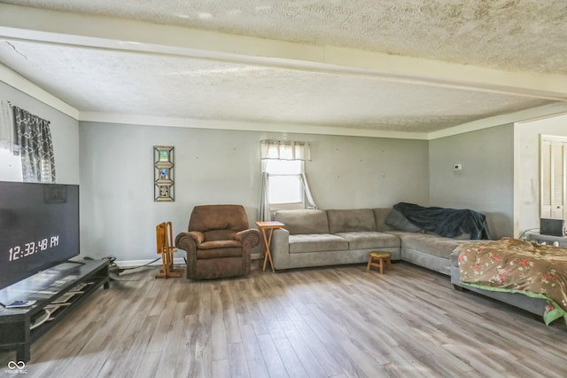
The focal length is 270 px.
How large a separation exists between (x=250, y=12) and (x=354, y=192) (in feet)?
13.8

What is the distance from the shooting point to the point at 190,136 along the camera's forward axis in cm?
455

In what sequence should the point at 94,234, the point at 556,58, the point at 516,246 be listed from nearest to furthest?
the point at 556,58, the point at 516,246, the point at 94,234

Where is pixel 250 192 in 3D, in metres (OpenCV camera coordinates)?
(-0.60, 0.06, 4.83)

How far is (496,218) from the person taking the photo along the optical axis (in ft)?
14.6

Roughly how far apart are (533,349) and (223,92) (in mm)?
3771

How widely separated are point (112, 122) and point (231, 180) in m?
2.06

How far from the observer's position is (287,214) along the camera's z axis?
15.6ft

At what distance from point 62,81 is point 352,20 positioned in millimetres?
3051

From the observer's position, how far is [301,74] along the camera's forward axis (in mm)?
2699

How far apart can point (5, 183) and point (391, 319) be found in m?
3.52

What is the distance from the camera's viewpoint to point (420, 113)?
4.17 meters

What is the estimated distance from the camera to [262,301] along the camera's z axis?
2.98m

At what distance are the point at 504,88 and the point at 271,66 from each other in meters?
2.47

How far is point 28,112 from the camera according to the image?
2.96 m

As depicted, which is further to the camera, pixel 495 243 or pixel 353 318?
pixel 495 243

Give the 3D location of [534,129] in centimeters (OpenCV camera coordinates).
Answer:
(424, -99, 454)

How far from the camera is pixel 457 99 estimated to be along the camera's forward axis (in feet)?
11.6

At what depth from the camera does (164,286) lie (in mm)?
3453

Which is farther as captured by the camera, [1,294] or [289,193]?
[289,193]

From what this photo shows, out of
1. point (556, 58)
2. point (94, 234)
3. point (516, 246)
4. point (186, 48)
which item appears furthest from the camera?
point (94, 234)

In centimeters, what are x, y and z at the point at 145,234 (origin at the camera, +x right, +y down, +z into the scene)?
(-224, 74, 438)
